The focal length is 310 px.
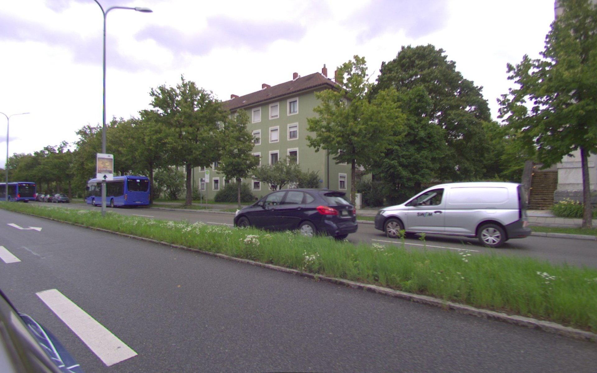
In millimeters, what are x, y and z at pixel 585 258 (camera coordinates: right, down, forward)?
(6525, 1579, 6931)

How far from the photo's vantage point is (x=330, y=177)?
34.4 metres

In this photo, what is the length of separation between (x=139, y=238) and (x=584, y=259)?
11.2 metres

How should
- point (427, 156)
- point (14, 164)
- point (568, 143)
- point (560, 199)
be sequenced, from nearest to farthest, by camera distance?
1. point (560, 199)
2. point (568, 143)
3. point (427, 156)
4. point (14, 164)

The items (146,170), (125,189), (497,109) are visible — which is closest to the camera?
(497,109)

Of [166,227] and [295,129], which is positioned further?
[295,129]

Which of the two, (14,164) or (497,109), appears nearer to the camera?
(497,109)

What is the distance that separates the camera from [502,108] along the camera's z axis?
41.9 ft

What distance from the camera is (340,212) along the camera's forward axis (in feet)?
25.6

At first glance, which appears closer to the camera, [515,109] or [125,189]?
[515,109]

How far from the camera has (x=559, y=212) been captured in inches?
299

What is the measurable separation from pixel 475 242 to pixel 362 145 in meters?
8.16

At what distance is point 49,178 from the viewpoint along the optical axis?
5968 centimetres

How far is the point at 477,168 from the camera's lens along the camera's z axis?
25214 millimetres

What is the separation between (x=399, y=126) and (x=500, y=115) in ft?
17.8

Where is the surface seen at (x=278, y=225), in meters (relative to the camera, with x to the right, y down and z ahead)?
(-0.44, 1.14, 9.05)

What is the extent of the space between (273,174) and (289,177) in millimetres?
1685

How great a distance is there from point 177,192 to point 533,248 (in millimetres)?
45889

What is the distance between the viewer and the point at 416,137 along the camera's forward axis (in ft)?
74.3

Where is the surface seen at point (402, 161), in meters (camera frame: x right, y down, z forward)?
(7.30, -1.56, 20.91)

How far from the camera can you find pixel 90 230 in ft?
38.9

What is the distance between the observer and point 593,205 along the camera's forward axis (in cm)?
1151

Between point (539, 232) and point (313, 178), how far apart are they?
25.3m
